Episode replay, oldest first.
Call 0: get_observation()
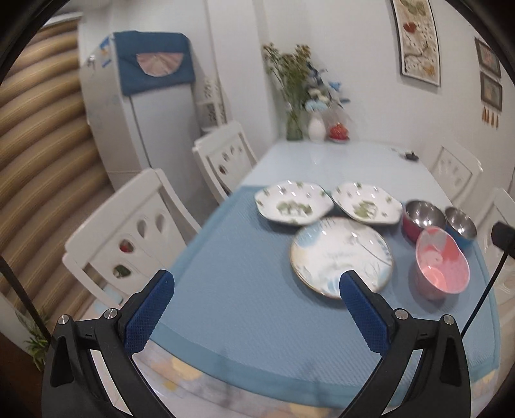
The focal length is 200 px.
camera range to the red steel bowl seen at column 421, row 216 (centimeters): 33.6
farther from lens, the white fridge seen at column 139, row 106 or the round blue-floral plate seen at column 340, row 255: white fridge
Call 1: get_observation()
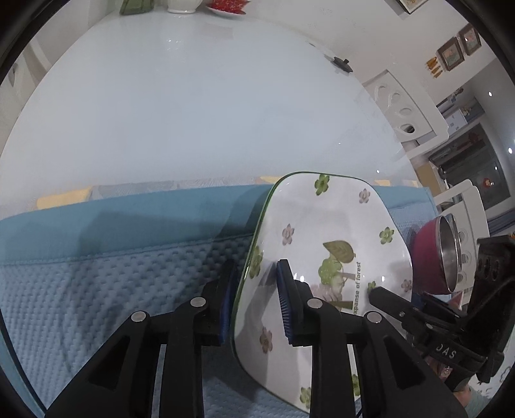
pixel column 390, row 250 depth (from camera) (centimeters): 16.0
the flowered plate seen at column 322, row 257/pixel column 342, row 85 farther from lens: pixel column 342, row 85
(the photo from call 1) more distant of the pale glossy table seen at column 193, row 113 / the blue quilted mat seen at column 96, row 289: pale glossy table
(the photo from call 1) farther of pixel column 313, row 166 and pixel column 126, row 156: pixel column 313, row 166
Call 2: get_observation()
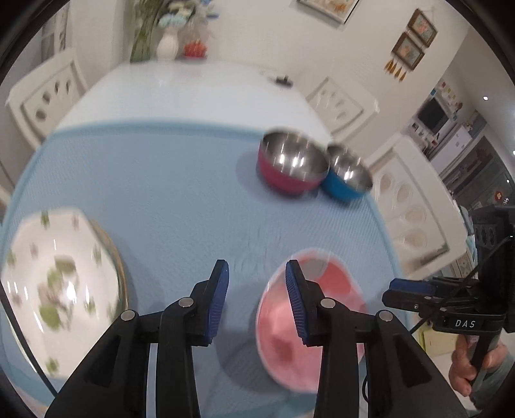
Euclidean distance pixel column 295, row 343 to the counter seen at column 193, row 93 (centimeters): 55.9
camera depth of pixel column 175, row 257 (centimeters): 20.7
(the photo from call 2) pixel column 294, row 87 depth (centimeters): 69.1
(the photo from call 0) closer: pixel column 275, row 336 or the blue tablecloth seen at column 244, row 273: pixel column 275, row 336
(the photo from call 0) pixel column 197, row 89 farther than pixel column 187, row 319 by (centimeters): 71.8
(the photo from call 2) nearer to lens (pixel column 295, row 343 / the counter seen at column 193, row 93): pixel column 295, row 343
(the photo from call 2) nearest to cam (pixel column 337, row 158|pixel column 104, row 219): pixel column 104, row 219
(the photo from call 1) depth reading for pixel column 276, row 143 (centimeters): 18.0
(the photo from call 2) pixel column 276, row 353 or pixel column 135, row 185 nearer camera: pixel column 276, row 353
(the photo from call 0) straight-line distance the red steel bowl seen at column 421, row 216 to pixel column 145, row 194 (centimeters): 65.8
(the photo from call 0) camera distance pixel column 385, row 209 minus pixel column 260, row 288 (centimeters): 10.1
